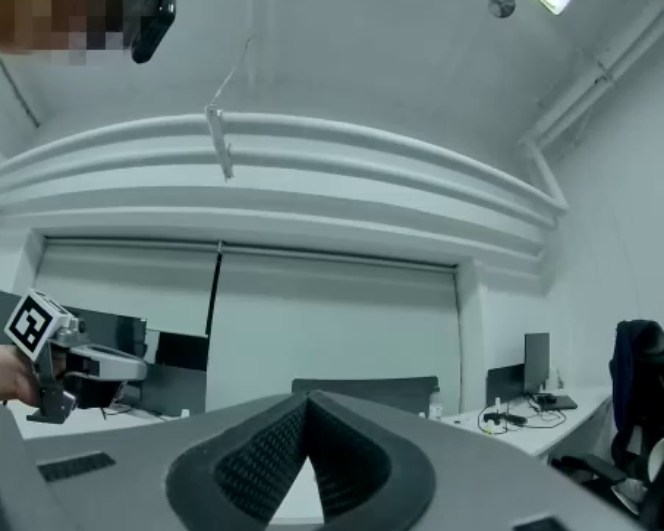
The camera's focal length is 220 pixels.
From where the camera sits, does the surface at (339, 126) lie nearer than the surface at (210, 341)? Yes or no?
Yes

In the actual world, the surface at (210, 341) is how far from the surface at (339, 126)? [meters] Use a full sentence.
As the crow flies, the surface at (210, 341) to the surface at (339, 126) is 1.35 metres.

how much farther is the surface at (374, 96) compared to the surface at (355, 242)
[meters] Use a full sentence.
From the camera, the surface at (374, 96) is more distant than the surface at (355, 242) by 0.35 metres.

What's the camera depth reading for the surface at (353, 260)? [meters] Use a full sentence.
The scene depth at the surface at (353, 260) is 1.52 metres.

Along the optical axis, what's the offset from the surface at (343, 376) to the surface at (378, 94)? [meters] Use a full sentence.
Seen from the camera, the surface at (378, 94) lies further off than the surface at (343, 376) by about 0.47 metres.

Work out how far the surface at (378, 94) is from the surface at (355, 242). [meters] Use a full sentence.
Taking depth into account, the surface at (378, 94) and the surface at (355, 242) are 1.47 metres apart.

